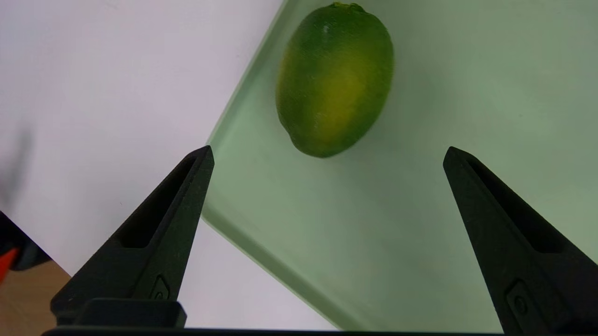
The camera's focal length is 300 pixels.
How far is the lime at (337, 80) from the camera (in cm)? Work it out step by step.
Physical size ≈ 6.2 cm
Opposite edges: (281, 62), (387, 97)
Apparent size = √((387 − 281)² + (97 − 62)²) = 112 px
Depth = focal length × physical size / apparent size = 300 × 6.2 / 112 = 16.6 cm
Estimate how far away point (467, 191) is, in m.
0.100
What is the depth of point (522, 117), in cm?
18.5
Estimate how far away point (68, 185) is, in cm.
29.9
